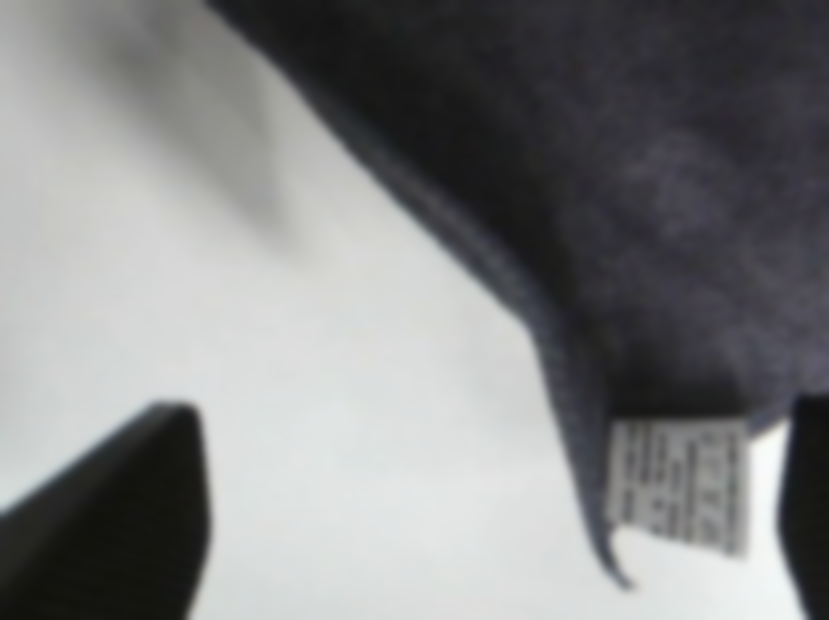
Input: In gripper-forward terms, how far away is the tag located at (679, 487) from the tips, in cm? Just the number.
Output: 4.3
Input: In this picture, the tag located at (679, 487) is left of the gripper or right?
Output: right
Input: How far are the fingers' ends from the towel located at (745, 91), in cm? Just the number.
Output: 7.4
